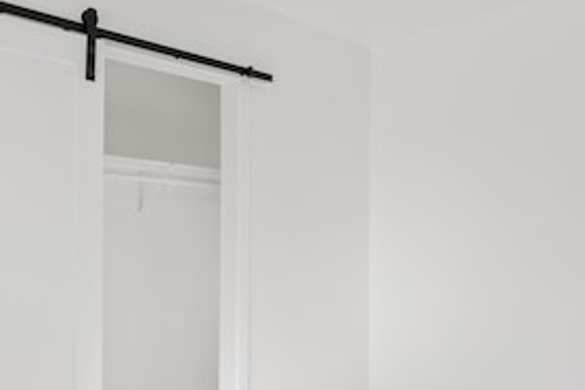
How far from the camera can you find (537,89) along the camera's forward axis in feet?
12.0

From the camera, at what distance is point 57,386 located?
104 inches

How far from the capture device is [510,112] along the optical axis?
3.75 m

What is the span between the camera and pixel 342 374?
161 inches

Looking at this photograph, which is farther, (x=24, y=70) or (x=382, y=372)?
(x=382, y=372)

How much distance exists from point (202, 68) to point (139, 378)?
194 centimetres

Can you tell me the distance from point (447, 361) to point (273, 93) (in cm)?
193

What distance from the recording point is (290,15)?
3.89 meters

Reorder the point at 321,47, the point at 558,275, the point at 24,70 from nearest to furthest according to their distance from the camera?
the point at 24,70 → the point at 558,275 → the point at 321,47

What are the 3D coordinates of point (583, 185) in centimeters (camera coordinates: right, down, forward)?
(152, -4, 344)

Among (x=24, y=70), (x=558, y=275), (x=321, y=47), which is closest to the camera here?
(x=24, y=70)

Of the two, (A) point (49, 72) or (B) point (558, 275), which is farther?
(B) point (558, 275)

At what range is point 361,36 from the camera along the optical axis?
428 cm

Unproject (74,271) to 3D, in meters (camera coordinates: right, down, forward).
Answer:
(-0.94, 0.33, 2.72)

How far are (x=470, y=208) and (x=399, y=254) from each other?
0.58 meters

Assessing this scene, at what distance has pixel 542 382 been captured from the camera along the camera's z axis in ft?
11.5

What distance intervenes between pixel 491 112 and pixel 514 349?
1.37 metres

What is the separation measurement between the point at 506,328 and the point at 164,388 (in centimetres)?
214

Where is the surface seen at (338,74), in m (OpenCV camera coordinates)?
(0.29, -0.77, 4.21)

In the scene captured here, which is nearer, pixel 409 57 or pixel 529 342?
pixel 529 342

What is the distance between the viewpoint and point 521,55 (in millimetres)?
3742

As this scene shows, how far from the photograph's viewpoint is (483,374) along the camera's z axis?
12.3ft

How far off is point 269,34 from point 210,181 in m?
1.08
